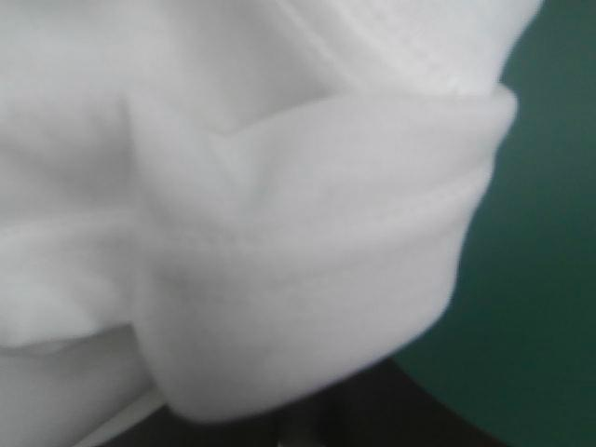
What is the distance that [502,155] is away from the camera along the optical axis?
0.132 metres

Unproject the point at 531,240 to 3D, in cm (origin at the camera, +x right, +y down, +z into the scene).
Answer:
(7.2, 1.2, 14.2)

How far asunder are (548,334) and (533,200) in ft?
0.162

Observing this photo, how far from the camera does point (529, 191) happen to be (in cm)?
13.7

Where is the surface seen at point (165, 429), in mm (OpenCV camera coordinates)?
(-18, 31, 62)

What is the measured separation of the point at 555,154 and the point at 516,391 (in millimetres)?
83

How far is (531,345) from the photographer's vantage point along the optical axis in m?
0.155

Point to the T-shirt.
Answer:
[280,206]

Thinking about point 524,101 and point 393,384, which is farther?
point 524,101

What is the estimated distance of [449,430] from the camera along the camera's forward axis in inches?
2.48

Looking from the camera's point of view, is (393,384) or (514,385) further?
(514,385)

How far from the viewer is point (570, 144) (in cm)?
13.4

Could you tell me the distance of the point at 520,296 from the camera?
0.486 ft

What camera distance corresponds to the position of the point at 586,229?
144 millimetres

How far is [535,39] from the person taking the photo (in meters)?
0.124

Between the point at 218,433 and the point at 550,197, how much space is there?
0.120 meters

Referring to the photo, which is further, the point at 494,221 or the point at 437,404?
the point at 494,221

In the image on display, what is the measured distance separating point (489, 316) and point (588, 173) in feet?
0.172
